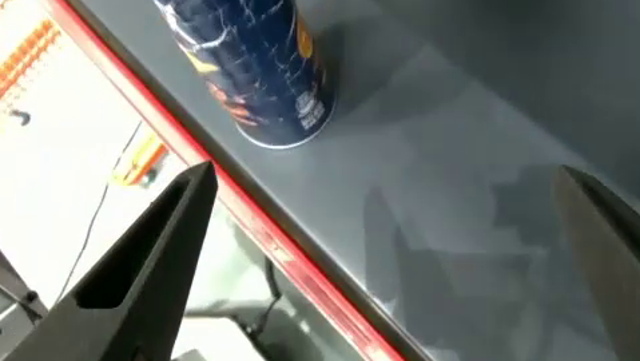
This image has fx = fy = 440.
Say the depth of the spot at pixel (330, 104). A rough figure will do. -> 273mm
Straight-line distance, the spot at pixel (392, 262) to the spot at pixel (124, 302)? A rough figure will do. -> 178mm
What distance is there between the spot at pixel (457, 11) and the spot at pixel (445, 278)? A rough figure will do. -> 174mm
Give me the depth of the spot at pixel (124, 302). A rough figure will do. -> 81mm
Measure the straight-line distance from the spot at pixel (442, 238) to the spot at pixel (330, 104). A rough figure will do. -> 106mm
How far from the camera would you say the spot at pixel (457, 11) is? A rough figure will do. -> 282mm
